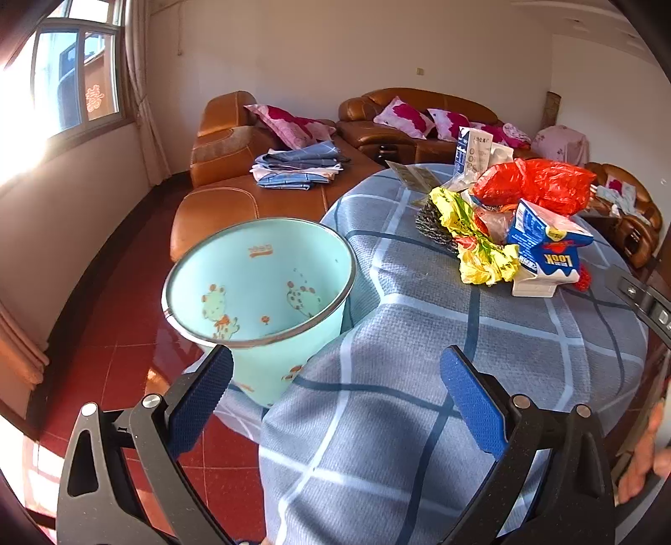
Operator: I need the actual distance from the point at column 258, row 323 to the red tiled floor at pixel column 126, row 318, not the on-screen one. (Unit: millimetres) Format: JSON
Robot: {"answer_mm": 1016}
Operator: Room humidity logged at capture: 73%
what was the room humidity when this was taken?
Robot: 73%
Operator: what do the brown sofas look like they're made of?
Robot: They look like they're made of leather.
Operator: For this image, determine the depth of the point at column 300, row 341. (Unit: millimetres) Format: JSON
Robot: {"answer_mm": 224}
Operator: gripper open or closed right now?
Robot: The gripper is open.
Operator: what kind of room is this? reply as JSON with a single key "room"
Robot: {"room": "living room"}
